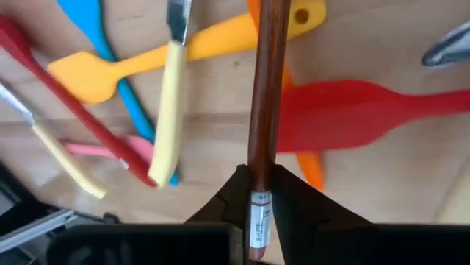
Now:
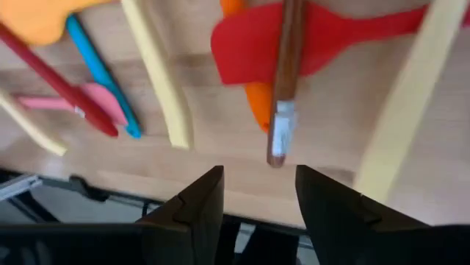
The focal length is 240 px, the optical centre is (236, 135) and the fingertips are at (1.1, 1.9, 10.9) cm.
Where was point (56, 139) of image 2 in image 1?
[96, 182]
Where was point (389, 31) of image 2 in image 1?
[445, 109]
